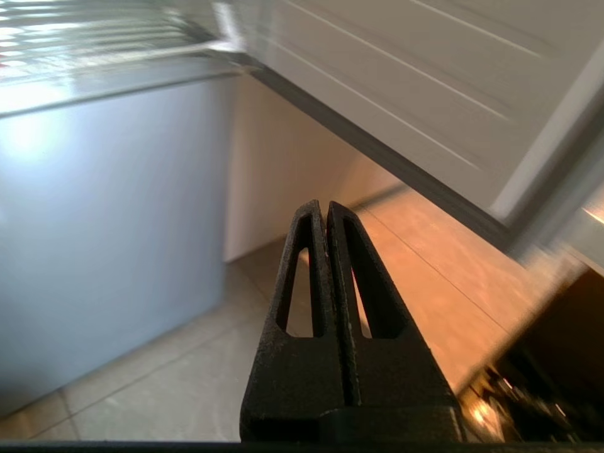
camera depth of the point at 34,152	23.1 in.
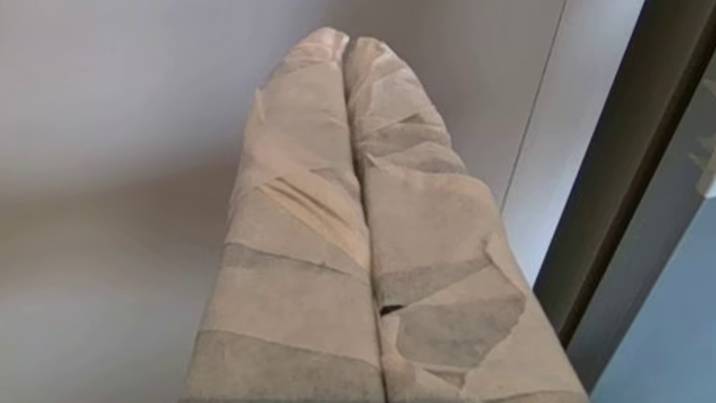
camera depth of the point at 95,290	23.4 in.
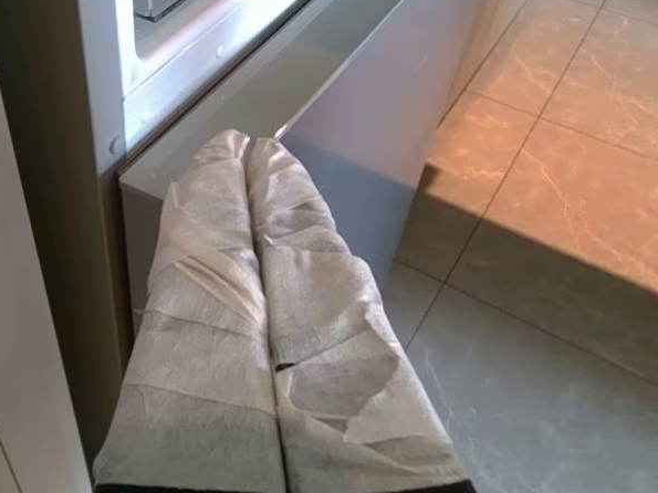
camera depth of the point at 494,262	58.7 in.
